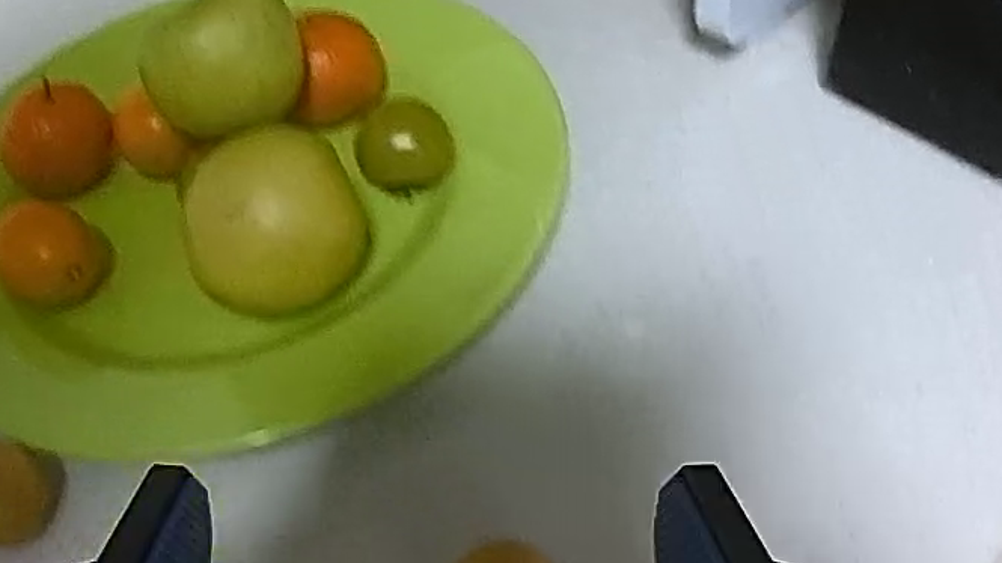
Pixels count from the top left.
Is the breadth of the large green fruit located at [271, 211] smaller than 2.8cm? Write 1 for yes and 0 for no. 0
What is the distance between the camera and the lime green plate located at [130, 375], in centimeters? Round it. about 24cm
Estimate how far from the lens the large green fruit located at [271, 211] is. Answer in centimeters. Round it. about 23cm
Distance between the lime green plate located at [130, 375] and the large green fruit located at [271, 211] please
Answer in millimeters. about 62mm
